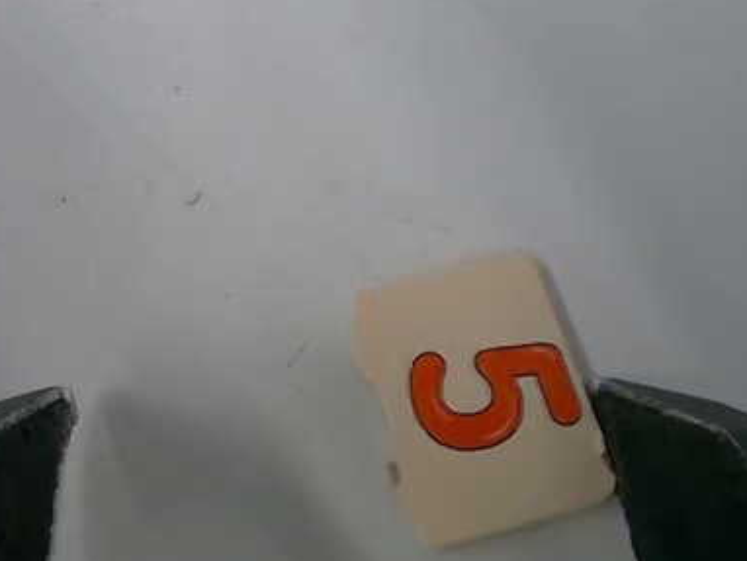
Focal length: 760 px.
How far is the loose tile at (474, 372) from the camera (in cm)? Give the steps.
Real span ≈ 3.7 cm
Edges: (444, 266), (517, 526)
Apparent span = sqrt((517 - 444)^2 + (526 - 266)^2) = 270 px
Distance = focal length * real span / apparent span = 760 * 3.7 / 270 = 10.4 cm
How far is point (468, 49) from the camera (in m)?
0.120
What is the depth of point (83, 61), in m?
0.125
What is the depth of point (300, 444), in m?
0.105
